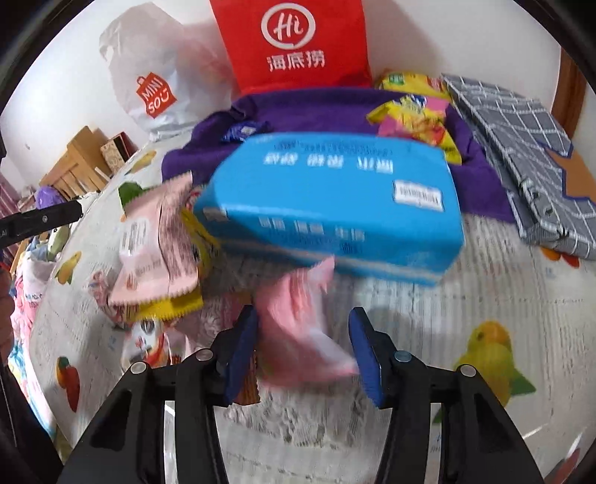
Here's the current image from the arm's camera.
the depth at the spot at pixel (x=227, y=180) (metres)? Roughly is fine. ~0.13 metres
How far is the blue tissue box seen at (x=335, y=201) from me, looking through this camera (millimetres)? ~108 millimetres
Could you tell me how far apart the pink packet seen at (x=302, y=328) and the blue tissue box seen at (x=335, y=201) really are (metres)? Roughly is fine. ~0.06 metres
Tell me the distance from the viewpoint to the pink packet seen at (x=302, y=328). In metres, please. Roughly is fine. ~0.09 metres
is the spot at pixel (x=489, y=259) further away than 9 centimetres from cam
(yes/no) yes
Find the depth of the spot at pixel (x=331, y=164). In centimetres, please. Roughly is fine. ~12 centimetres
